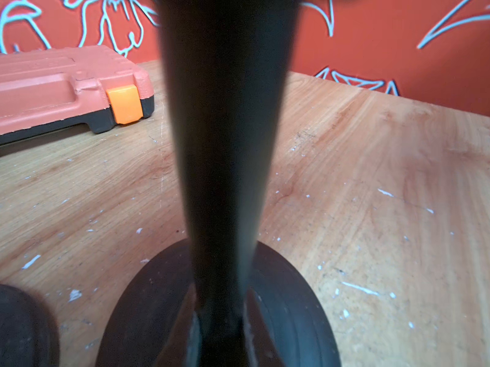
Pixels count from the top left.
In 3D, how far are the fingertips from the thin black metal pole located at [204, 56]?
About 93 millimeters.
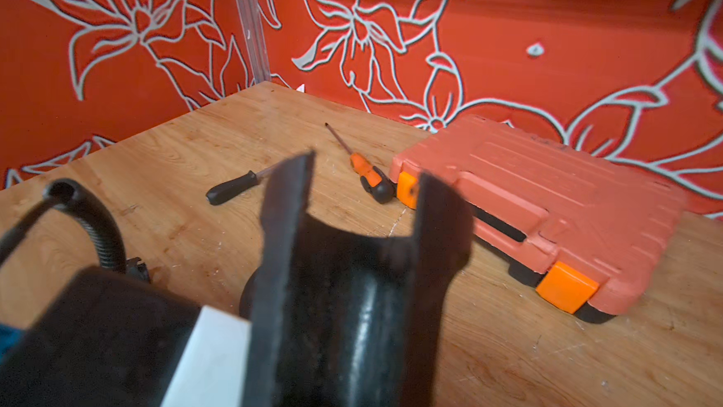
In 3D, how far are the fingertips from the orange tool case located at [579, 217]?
About 310 millimeters.
